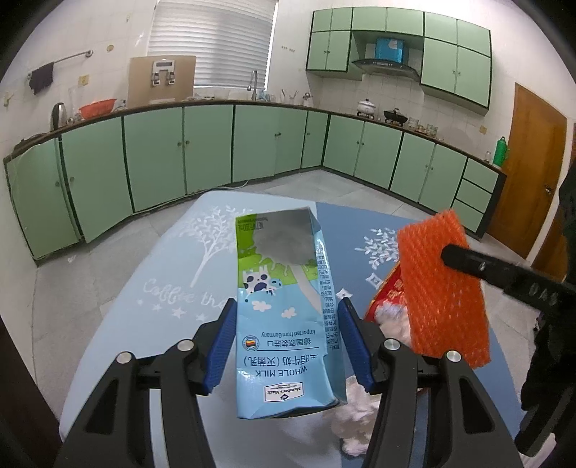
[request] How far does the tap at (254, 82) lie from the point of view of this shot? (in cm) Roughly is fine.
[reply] 177 cm.
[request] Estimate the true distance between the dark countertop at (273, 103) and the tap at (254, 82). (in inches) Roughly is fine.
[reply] 18 in.
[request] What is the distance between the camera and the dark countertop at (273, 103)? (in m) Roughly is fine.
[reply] 1.66 m.
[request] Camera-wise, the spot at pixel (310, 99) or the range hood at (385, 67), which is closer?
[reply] The range hood at (385, 67).
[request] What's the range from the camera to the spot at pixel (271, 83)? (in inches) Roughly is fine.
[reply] 80 in.
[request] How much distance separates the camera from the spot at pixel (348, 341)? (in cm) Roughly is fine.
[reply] 9 cm.
